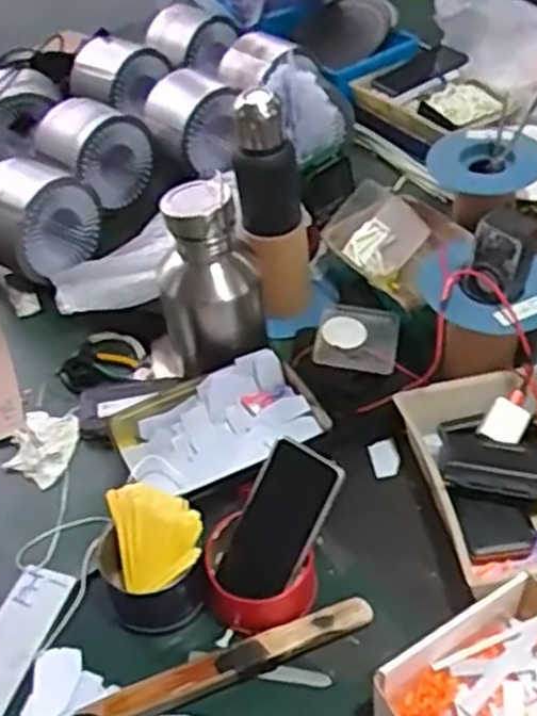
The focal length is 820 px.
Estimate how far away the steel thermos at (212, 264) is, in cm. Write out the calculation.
Opposite edges: (183, 183), (224, 366)
Actual span across the view ≈ 21.4 cm
Span in pixels = √((224 - 183)² + (366 - 183)²) = 188 px
Distance from the camera = focal length · actual span / span in pixels = 820 · 21.4 / 188 = 93.3 cm
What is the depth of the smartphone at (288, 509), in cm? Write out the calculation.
Opposite edges: (313, 449), (239, 597)
Actual span across the view ≈ 15.5 cm
Span in pixels = √((313 - 239)² + (597 - 449)²) = 165 px
Distance from the camera = focal length · actual span / span in pixels = 820 · 15.5 / 165 = 77.0 cm
